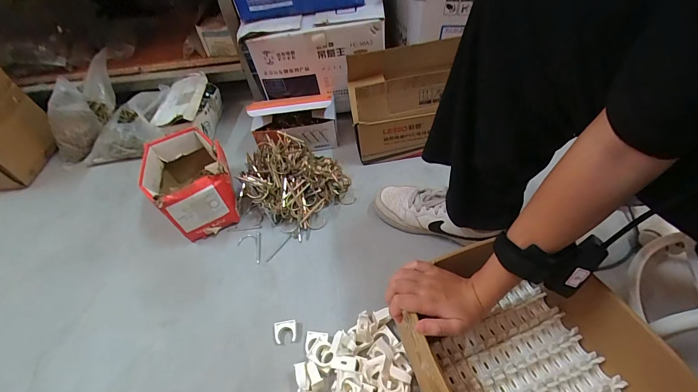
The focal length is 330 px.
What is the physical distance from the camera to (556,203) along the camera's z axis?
0.301 metres

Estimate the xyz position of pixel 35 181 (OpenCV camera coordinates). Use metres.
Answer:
(-0.710, -0.033, 0.746)

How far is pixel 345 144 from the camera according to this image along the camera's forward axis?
77.6 centimetres

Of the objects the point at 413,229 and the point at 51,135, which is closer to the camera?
the point at 413,229

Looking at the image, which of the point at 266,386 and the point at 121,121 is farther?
the point at 121,121

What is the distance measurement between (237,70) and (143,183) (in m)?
0.387

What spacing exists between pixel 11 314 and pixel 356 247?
1.950 feet

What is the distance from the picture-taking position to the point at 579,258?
0.335m

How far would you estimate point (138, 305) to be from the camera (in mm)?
548

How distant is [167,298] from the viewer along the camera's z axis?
21.84 inches

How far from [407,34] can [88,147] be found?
77.4 cm

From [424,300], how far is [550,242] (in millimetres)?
147

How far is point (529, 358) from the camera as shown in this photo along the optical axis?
1.413 ft

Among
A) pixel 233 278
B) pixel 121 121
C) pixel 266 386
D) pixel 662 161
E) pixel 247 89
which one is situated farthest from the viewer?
pixel 247 89

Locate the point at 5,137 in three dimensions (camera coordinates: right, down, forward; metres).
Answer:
(-0.712, -0.121, 0.683)

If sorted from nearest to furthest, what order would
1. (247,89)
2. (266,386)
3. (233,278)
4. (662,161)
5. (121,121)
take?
1. (662,161)
2. (266,386)
3. (233,278)
4. (121,121)
5. (247,89)

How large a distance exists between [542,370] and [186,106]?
0.811m

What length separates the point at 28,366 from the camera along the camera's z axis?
50.4 cm

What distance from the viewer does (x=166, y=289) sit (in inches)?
22.21

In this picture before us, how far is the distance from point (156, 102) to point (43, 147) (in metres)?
0.271

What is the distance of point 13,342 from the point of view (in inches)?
20.72

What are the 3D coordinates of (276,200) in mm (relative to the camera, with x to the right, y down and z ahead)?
(-135, 8, 615)

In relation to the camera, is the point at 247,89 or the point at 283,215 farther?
the point at 247,89
